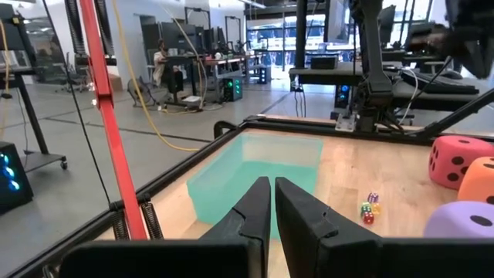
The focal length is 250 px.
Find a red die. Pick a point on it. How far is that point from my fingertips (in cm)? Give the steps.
Where the fingertips would meet: at (272, 185), depth: about 11.0 cm
Red die: at (457, 150), depth: about 42.7 cm
Forward = object depth - fingertip depth = 42.7 - 11.0 = 31.7 cm
Right of the fingertips: about 35.0 cm
Down from the fingertips: about -0.4 cm
Straight-line distance = sqrt(forward^2 + right^2 + down^2) = sqrt(31.7^2 + 35.0^2 + (-0.4)^2) = 47.2 cm
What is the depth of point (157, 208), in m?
0.42
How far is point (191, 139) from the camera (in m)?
2.98
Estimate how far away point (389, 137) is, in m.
0.65
